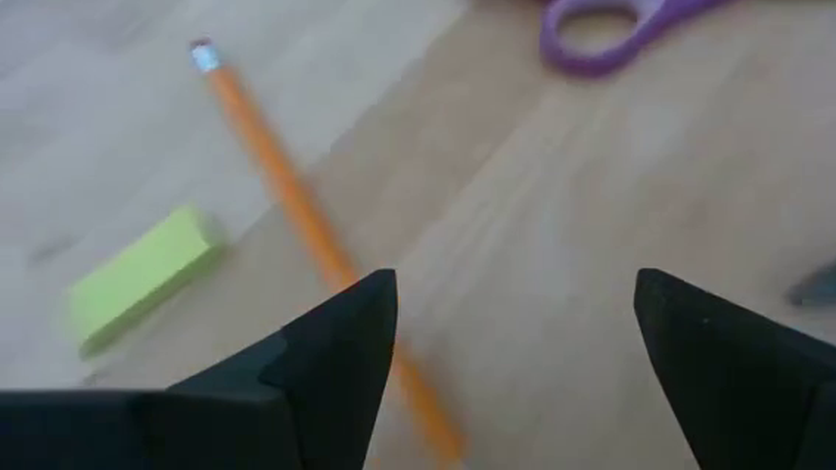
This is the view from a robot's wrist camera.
In this frame rotated by 180 degrees, is the slim orange pencil seen at column 307, row 221 to the left or right of the small yellow eraser seen at column 145, row 270?

left

If a person has spotted the slim orange pencil seen at column 307, row 221, is looking leftward in the picture the right advice for finding the small yellow eraser seen at column 145, row 270?

yes

